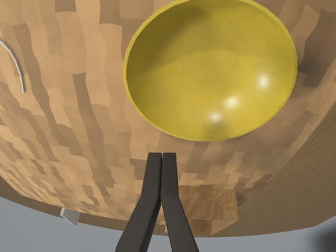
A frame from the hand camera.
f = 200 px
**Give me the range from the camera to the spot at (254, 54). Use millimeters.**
Roughly 176 mm.

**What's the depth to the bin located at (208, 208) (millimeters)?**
Roughly 383 mm.

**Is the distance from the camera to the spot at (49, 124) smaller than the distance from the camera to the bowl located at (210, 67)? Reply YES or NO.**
NO.

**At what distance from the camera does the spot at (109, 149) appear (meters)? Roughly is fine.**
Roughly 0.33 m.

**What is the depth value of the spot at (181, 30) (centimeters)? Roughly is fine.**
Roughly 17 cm.

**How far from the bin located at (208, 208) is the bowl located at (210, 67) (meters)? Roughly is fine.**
Roughly 0.30 m.

